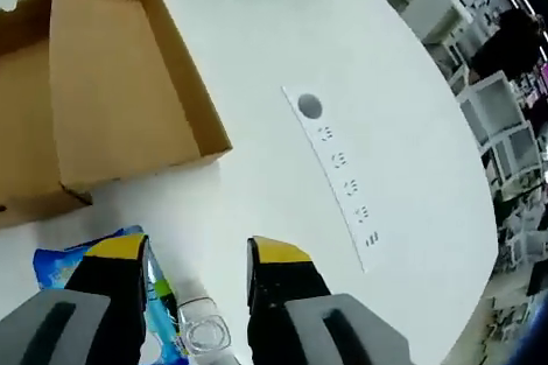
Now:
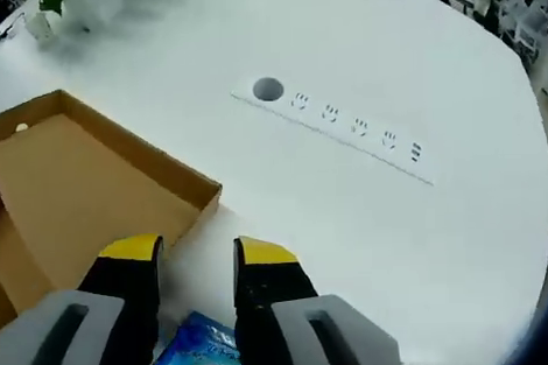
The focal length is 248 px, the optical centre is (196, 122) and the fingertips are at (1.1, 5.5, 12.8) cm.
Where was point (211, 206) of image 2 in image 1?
[211, 157]
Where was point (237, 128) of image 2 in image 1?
[268, 116]
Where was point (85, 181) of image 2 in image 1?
[129, 69]
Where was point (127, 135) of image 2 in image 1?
[188, 61]
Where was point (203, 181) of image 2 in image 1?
[222, 136]
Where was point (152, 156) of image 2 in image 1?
[196, 90]
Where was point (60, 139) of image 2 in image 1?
[127, 22]
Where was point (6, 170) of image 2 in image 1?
[67, 18]
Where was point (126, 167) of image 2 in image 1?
[167, 82]
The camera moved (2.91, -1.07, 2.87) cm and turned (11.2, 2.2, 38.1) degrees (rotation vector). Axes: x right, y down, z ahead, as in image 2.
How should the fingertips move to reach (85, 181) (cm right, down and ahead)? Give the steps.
Match in image 1: (129, 69)
Lens distortion: too large to triangulate
Depth ≈ 24.5 cm
Right of the camera ≈ -12.1 cm
Down from the camera ≈ 6.4 cm
Offset = (right, down, depth) - fingertips = (-12.1, 6.4, 24.5) - (1.1, 5.5, 12.8) = (-13.2, 0.9, 11.7) cm
Would the fingertips close on that exact spot? no
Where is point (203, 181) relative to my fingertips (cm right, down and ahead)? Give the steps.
Match in image 1: (222, 136)
Lens distortion: small
Corrected for the turn = (222, 136) rotated by (-11.2, -2.2, -38.1) degrees = (232, 165)
Shift in x = 232 - 203 = 29 px
Pixels from centre = 232 - 196 = 36 px
Depth = (focal length * move right - pixels from centre * move ahead) / shift = (248 * 2.91 - 36 * 2.87) / 29 = (721.68 - 103.32) / 29 = 618.36 / 29 = 21.3 cm
Right of the camera = (x - centre x) * depth / focal length = (203 - 196) * 21.3 / 248 = 0.6 cm
Down from the camera = (y - centre y) * depth / focal length = (181 - 122) * 21.3 / 248 = 5.1 cm
Offset = (right, down, depth) - fingertips = (0.6, 5.1, 21.3) - (1.1, 5.5, 12.8) = (-0.5, -0.4, 8.5) cm
Would the fingertips close on that exact spot? no
